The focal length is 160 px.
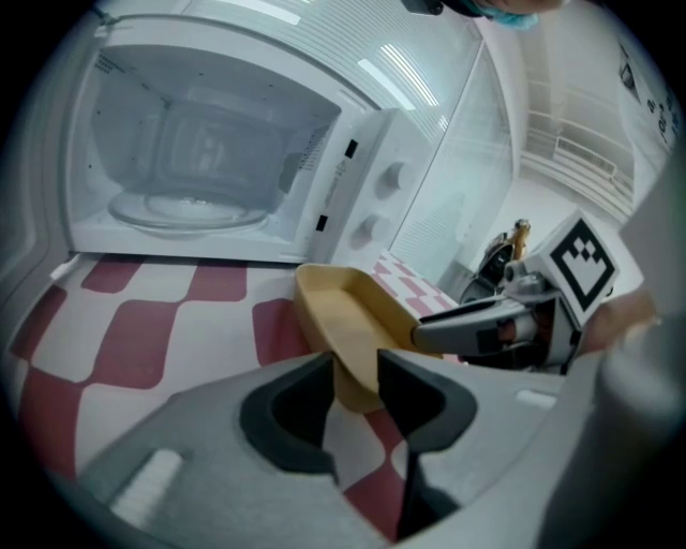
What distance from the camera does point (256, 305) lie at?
0.161 m

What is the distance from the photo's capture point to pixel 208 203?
0.684ft

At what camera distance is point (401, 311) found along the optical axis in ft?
0.609

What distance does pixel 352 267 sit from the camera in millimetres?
226

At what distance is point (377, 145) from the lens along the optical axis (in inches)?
6.19

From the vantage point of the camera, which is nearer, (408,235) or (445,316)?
(445,316)

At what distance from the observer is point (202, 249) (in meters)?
0.147

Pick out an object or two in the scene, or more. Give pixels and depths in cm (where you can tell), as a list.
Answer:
- container [343,312]: 20.4 cm
- white microwave [194,162]

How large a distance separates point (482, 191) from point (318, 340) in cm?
208.6

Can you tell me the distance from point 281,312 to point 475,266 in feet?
9.818

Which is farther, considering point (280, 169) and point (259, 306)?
point (280, 169)

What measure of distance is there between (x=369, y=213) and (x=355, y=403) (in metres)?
0.203

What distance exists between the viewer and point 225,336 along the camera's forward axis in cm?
11.6

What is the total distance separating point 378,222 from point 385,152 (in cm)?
8.7

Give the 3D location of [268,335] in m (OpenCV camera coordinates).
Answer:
(-0.073, 0.059, 0.138)

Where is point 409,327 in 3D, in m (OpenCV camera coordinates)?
(0.073, 0.063, 0.174)

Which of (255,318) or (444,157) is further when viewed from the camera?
(444,157)

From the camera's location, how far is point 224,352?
0.105 metres
